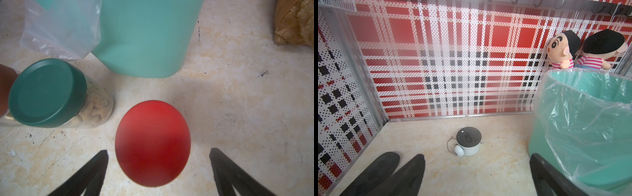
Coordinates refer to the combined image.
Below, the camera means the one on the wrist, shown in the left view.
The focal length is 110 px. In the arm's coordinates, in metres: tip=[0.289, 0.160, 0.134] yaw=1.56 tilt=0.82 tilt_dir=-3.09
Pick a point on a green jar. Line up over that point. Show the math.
Green jar: pixel (47, 92)
Where the gripper would land: (162, 148)
Gap right in the picture ≈ -0.136 m
Gap up in the picture ≈ 0.063 m
Picture right, in the arm's axes = (cos(yaw), sin(yaw)) = (cos(1.56), sin(1.56)) = (0.011, 1.000)
Picture up, in the arm's axes = (-sin(yaw), cos(yaw)) = (-1.000, 0.011)
Move = gap right × picture right + gap up × picture up = -0.136 × (0.011, 1.000) + 0.063 × (-1.000, 0.011) = (-0.064, -0.135) m
Target = tip + move = (0.289, 0.160) + (-0.064, -0.135) = (0.225, 0.025) m
Distance to move = √((-0.064)² + (-0.135)²) = 0.149 m
Lined up to begin with (within 0.02 m)? 0.149 ≥ 0.02, so no
